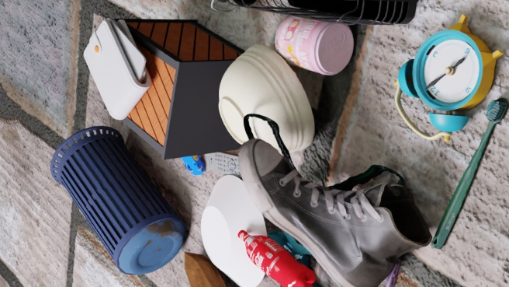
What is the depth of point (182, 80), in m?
0.963
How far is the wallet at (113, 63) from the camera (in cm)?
97.2
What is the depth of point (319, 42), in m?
0.842
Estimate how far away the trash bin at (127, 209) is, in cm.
121.7
